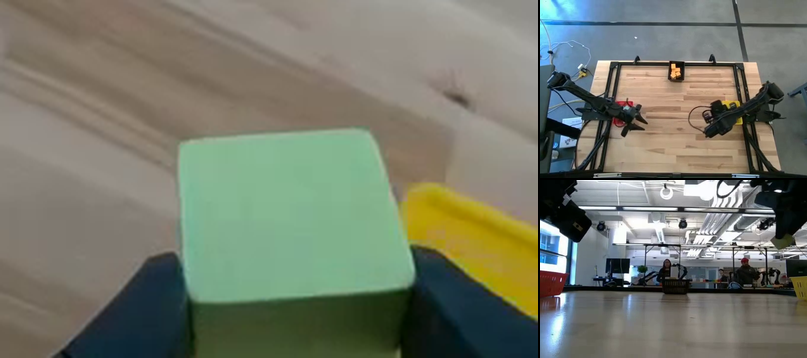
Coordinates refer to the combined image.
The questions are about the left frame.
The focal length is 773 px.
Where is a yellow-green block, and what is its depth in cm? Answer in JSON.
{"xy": [292, 250], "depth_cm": 9.9}
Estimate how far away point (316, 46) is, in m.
0.301
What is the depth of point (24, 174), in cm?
25.2
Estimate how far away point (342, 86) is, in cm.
29.9
